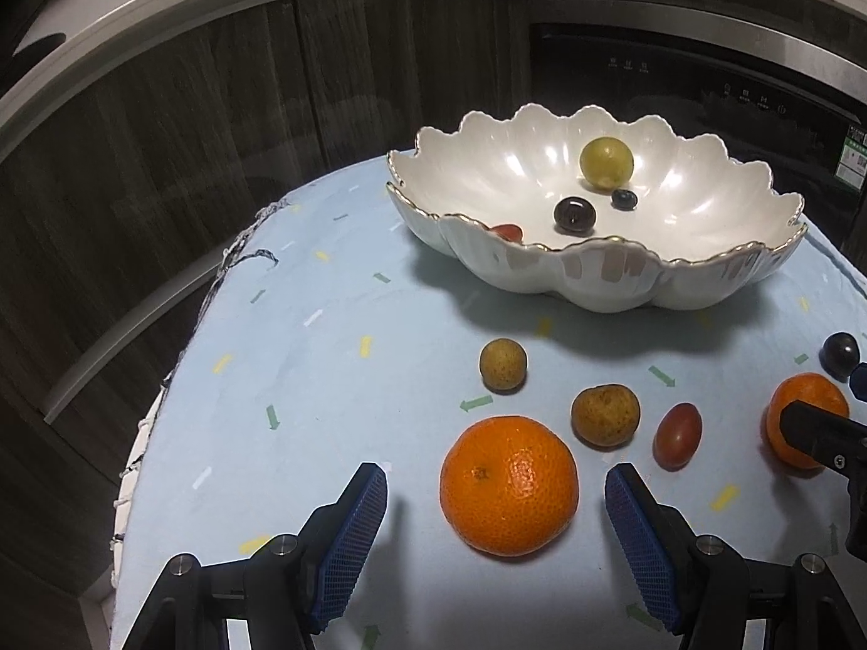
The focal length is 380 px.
<question>In a depth map coloured red for near and blue for far, would the yellow-green grape near (606,159) be redder than the mandarin near (508,476)?</question>
<answer>No</answer>
<question>Laying a cloth over one half of the frame, left or right, which half leaves the part of the white scalloped bowl near (711,227) covered?</question>
<answer>Right</answer>
<question>Scanning the photo from top to bottom, do you reach the yellow-green grape near (606,159) after the mandarin near (508,476)?</question>
<answer>No</answer>
<question>Viewed upside down, would the mandarin near (508,476) look higher in the photo than the small wrinkled dark fruit near (575,215)?</question>
<answer>Yes</answer>
